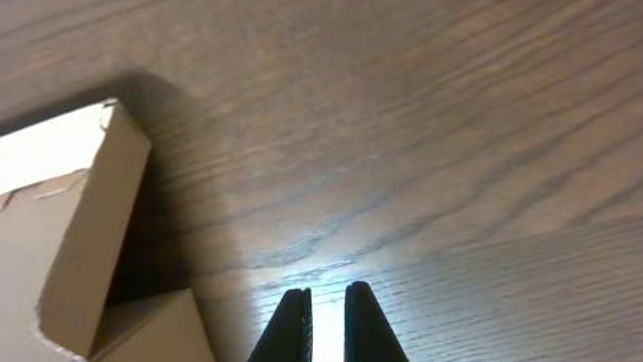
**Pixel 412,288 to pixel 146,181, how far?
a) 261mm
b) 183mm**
b) 183mm

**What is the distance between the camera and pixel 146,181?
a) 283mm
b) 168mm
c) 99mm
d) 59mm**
a) 283mm

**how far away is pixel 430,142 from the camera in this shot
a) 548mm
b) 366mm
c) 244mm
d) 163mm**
c) 244mm

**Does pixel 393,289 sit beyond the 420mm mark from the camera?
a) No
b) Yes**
a) No

